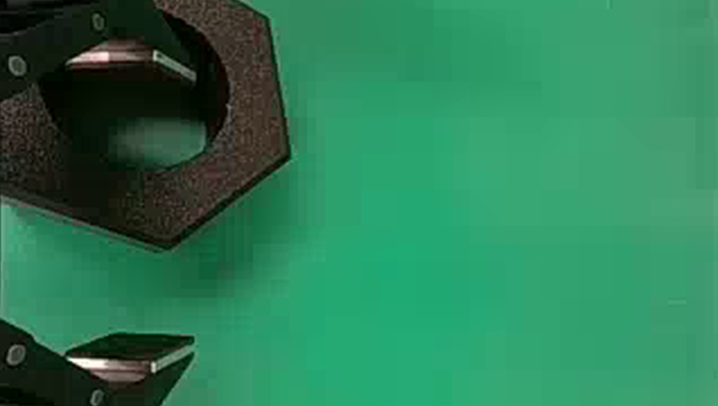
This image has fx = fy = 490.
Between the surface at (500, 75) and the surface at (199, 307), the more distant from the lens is the surface at (500, 75).
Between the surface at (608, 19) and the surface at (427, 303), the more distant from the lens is the surface at (608, 19).
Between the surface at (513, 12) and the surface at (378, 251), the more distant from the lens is the surface at (513, 12).
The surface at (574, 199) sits 33.5 centimetres from the camera.
